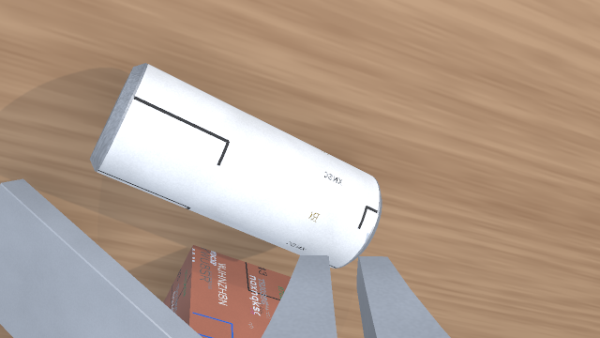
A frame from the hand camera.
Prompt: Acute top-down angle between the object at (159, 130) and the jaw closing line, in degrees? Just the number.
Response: 30

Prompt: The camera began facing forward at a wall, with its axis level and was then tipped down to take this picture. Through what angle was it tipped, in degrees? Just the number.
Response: 61

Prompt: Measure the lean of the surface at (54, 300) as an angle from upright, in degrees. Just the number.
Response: 52

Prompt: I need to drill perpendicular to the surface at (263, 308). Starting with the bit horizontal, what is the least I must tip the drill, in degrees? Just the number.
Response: 0

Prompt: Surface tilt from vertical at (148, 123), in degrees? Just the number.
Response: 62

